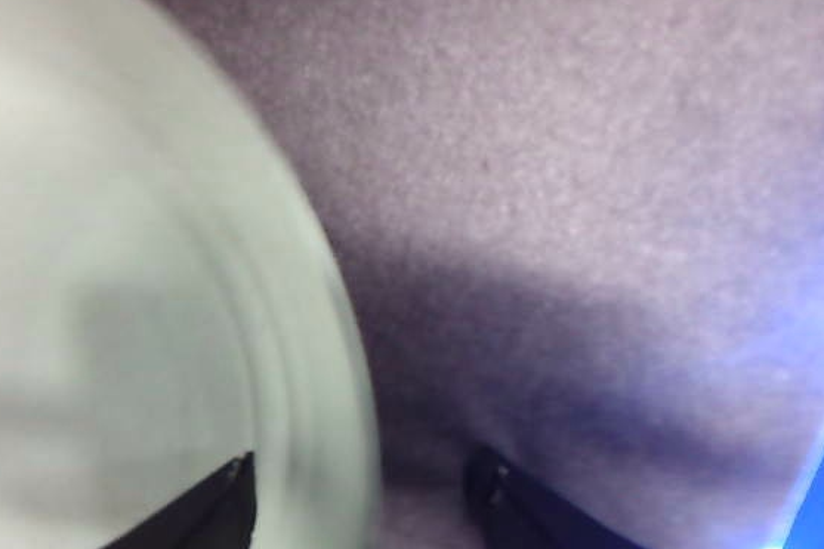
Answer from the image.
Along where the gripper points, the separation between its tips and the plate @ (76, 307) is 17 millimeters.
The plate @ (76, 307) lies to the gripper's left.
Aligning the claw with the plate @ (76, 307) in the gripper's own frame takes 60 millimeters to the left and 29 millimeters up.
